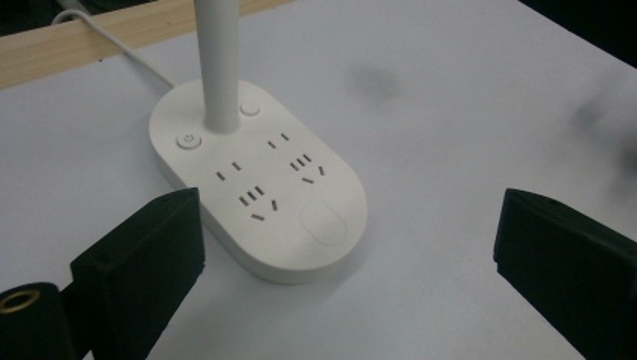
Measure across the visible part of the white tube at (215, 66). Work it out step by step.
True size ≈ 2.0 cm
Edge pixels: (202, 66), (238, 66)
Size in pixels = 238 − 202 = 36 px
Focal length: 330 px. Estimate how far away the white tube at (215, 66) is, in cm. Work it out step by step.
Depth = focal length × true size / size in pixels = 330 × 2.0 / 36 = 18.3 cm
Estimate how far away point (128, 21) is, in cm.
35.3
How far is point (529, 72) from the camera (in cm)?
42.0
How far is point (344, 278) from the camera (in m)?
0.227
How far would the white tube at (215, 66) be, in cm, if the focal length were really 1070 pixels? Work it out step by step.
Depth = focal length × true size / size in pixels = 1070 × 2.0 / 36 = 59.4 cm
